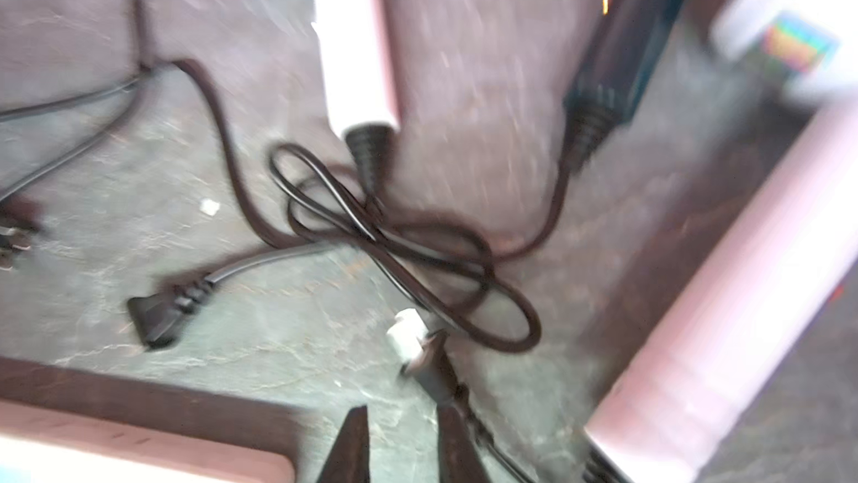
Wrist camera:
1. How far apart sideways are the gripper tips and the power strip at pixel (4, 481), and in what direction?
Something like 6.5 in left.
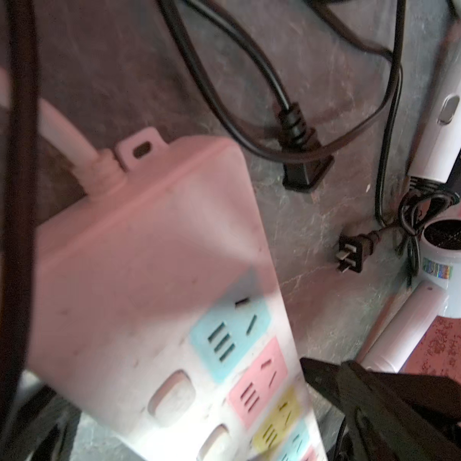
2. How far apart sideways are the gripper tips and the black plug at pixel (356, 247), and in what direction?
Something like 4.4 in right.
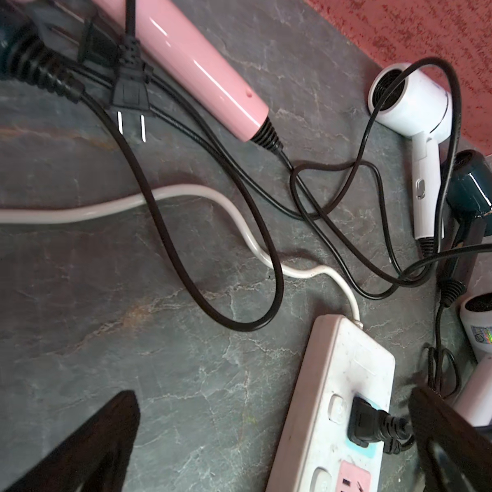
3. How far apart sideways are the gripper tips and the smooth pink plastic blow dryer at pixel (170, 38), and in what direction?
Something like 2.5 in left.
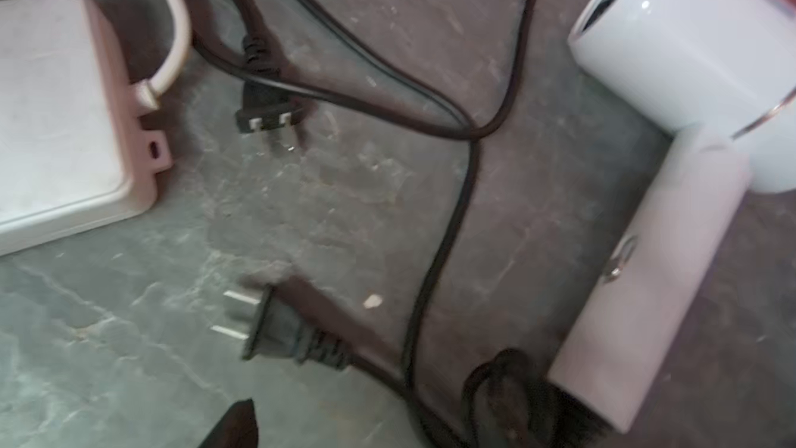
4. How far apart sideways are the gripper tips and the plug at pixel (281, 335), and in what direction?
Something like 1.3 in left.
